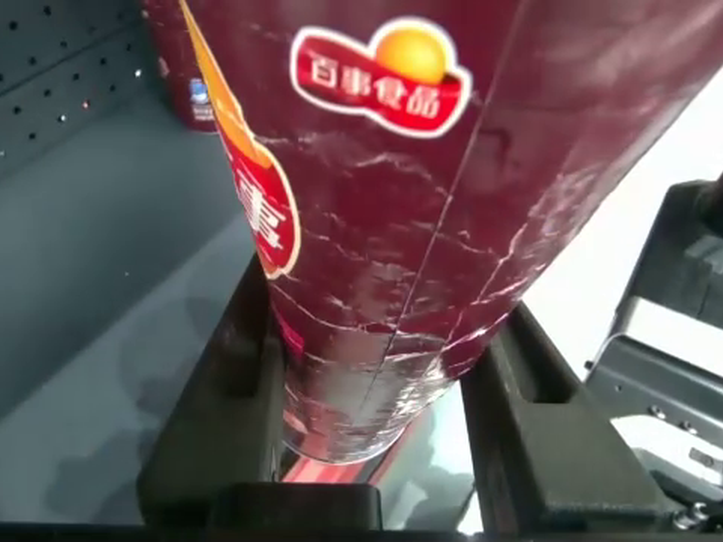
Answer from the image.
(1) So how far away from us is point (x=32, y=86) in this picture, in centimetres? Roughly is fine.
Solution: Around 33 cm
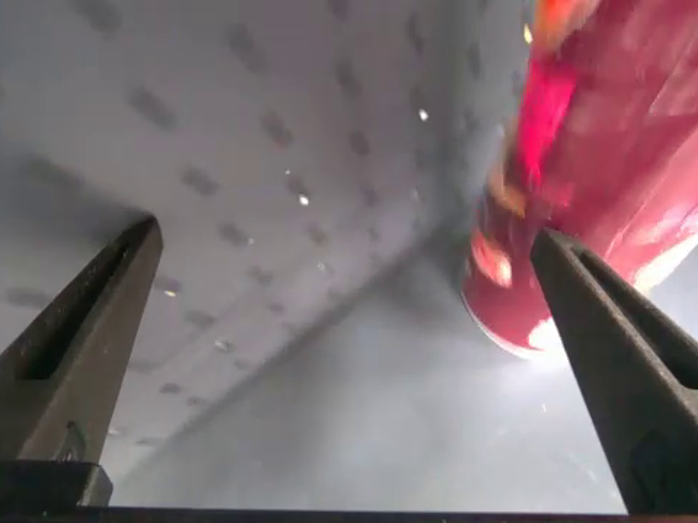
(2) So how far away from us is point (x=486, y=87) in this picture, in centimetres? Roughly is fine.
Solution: Around 19 cm
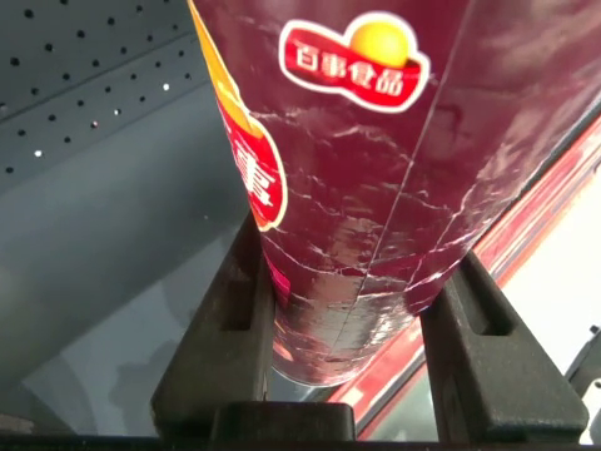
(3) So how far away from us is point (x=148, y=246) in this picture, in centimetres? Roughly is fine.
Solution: Around 32 cm
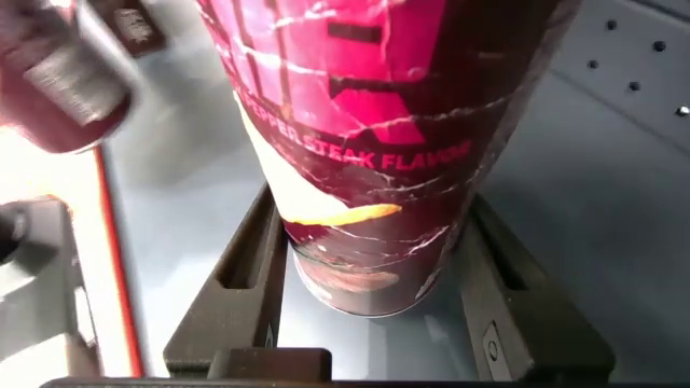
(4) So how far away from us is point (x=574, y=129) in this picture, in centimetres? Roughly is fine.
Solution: Around 21 cm
